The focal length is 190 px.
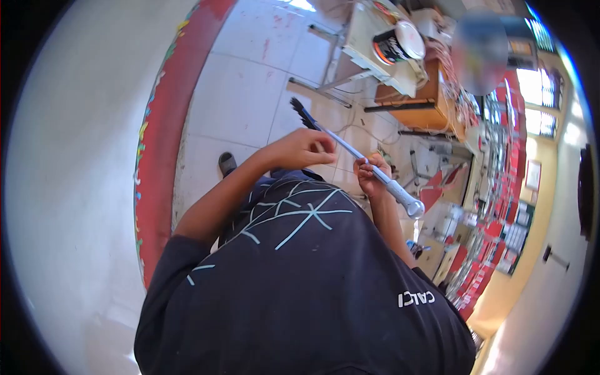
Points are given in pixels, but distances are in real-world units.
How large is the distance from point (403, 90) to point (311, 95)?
2.303 ft

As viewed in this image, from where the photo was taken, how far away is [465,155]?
177.1 cm

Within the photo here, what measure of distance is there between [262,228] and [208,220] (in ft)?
0.35

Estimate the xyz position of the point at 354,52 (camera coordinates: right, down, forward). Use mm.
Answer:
(233, -595, 637)

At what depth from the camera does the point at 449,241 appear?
220.5cm

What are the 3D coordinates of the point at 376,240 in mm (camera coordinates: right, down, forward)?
(110, 70, 256)

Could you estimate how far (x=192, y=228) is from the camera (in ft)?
0.90

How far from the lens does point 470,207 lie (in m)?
1.73

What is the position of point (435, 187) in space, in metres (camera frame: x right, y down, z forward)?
(1.153, -0.042, 1.338)

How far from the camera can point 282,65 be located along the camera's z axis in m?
1.15

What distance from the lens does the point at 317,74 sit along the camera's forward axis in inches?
48.51

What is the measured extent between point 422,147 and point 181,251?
2.47m

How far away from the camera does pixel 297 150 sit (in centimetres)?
32.4

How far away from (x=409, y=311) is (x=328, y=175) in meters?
1.46

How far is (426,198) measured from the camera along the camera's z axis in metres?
1.39

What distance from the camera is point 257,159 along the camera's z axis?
31.5 centimetres
